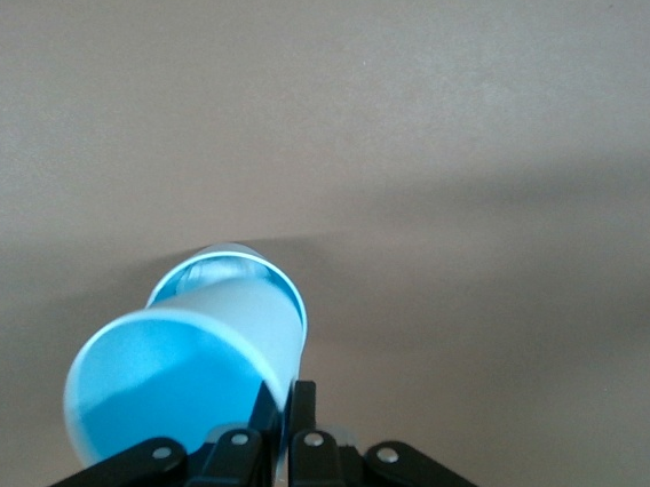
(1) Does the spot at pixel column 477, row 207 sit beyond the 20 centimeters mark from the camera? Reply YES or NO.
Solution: YES.
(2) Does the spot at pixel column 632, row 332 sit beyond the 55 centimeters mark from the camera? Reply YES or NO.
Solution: NO.
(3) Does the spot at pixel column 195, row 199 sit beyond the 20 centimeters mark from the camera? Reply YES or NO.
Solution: YES.
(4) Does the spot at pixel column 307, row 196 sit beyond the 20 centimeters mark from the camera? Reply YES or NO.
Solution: YES.
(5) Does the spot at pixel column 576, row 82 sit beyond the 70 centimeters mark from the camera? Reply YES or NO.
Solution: NO.
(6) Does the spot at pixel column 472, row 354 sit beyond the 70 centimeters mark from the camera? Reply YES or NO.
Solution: NO.
